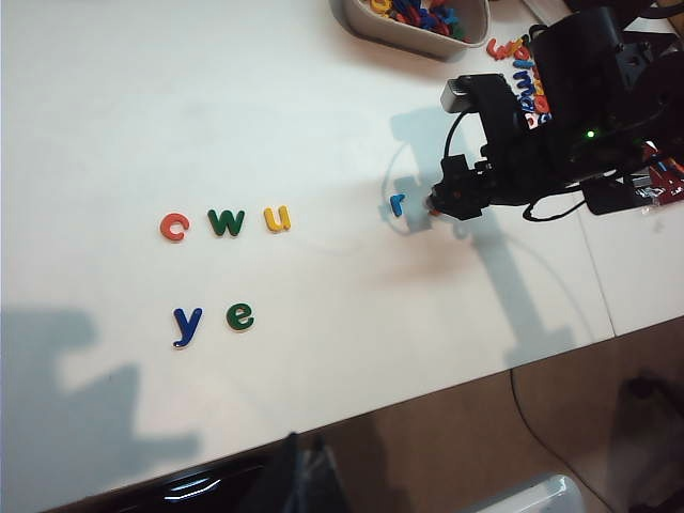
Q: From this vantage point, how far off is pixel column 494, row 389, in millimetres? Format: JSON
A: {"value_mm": 1459}
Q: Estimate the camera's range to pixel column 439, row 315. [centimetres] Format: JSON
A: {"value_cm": 51.9}
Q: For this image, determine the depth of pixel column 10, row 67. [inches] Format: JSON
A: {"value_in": 16.0}
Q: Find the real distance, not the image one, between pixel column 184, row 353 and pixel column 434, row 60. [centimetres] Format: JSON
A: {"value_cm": 45.1}
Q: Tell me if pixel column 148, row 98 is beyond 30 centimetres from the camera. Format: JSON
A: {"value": true}
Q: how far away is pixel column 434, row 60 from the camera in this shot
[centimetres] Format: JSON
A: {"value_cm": 60.4}
